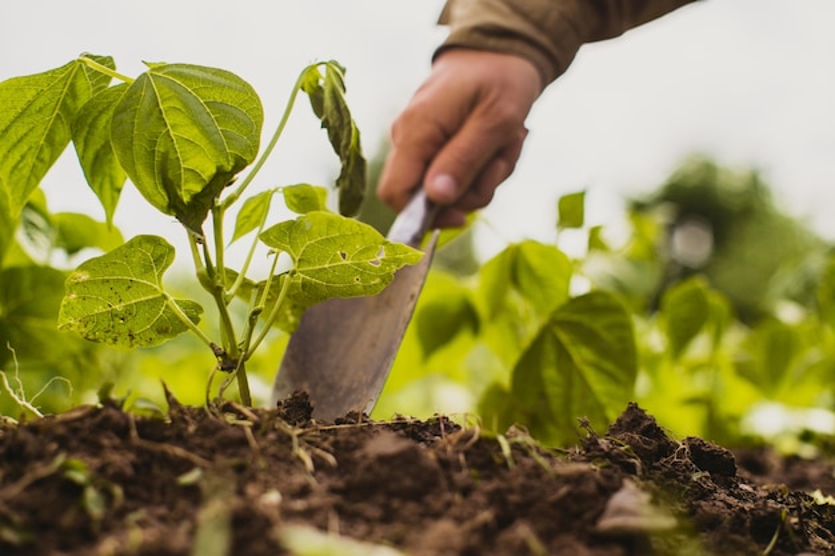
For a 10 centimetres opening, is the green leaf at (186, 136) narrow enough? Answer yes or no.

yes

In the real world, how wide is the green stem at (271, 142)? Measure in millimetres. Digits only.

4

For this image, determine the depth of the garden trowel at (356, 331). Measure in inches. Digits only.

32

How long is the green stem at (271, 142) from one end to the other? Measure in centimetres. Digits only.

9

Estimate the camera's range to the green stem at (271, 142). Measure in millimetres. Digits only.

704

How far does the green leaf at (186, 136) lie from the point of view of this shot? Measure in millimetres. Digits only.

677

